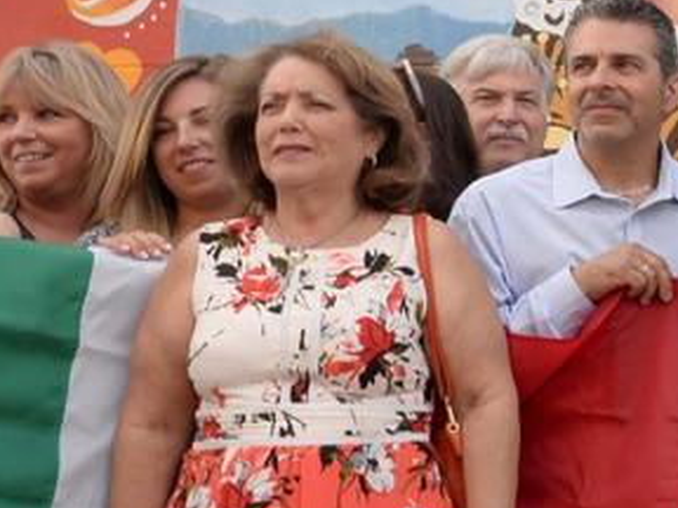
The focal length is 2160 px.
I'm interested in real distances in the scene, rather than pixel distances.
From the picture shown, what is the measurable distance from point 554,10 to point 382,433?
375 cm

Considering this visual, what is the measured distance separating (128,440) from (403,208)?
696mm

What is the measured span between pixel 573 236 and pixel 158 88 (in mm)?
971

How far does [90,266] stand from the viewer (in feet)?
13.8

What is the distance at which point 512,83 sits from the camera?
5.63 meters

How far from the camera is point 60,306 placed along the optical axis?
417 cm

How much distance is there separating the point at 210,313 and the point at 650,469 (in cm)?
91

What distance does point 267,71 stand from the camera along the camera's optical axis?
4.24 meters

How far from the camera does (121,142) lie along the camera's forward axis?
4.76 metres

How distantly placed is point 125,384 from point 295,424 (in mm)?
478

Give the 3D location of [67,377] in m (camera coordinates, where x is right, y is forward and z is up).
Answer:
(-0.52, 4.15, -0.24)

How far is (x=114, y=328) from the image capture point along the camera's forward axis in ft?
13.9

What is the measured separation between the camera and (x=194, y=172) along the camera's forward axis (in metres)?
4.74

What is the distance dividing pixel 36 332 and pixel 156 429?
0.97 feet

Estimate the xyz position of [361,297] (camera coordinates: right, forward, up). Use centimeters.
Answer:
(4, 396, -8)

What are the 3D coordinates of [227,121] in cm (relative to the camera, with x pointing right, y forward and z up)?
(-22, 428, 26)

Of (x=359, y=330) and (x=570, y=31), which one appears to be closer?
(x=359, y=330)

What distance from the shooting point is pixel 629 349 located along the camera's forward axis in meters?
4.24

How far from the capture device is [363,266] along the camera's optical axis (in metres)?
4.02

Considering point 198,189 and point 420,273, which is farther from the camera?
point 198,189
